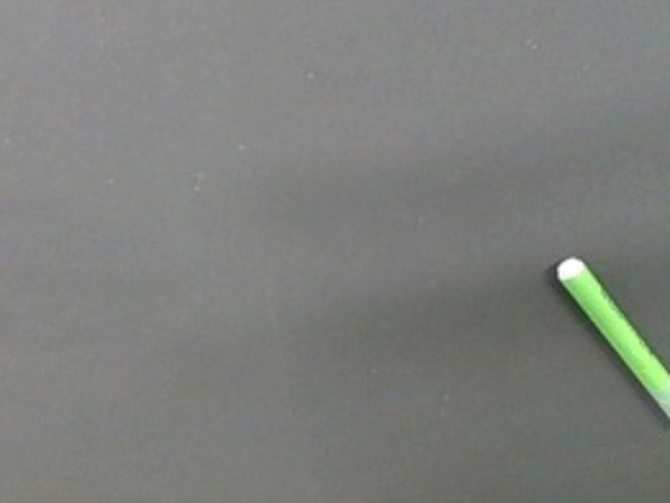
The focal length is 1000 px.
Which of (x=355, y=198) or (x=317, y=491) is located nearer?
(x=355, y=198)

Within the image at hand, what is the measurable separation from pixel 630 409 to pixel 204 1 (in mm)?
345

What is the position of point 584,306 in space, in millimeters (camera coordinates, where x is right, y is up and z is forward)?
(138, -31, 585)

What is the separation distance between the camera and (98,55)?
0.52 meters

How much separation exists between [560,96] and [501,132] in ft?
0.12

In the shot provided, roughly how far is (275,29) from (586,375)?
0.894 feet

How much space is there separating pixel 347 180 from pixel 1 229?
197mm

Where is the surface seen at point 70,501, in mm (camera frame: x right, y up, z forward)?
(-165, -156, 602)

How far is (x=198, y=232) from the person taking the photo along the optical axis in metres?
0.56

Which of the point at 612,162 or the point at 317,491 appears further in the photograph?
the point at 317,491

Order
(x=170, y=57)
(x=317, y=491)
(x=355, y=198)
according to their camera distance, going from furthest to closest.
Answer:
(x=317, y=491), (x=355, y=198), (x=170, y=57)

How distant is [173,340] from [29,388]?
0.09m

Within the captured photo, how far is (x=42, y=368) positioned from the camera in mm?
573

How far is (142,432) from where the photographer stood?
592 millimetres

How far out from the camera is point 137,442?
0.59 m

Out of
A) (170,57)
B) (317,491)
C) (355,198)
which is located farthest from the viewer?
(317,491)

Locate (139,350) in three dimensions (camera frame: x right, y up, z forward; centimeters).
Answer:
(-11.5, -5.8, 57.6)

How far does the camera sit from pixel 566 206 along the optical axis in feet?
1.89

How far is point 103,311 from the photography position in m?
0.57

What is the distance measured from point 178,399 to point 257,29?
0.22 metres

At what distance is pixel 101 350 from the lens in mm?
573

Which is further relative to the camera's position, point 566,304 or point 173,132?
point 566,304

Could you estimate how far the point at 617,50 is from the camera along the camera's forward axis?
0.55 metres
